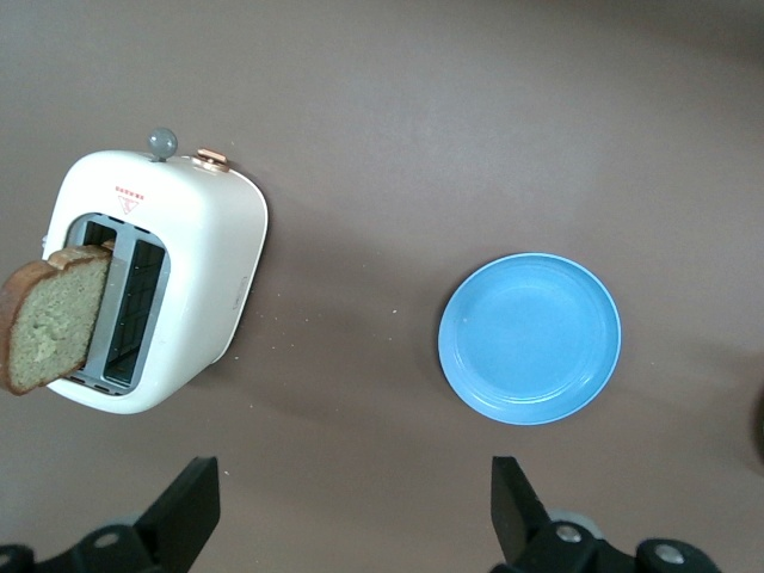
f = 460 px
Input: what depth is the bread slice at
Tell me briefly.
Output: 332 mm from the camera.
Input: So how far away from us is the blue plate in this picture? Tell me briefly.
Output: 530 mm or so.
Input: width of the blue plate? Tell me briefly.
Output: Around 198 mm across.
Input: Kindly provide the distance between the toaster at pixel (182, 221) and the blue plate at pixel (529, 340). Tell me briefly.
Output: They're about 382 mm apart.
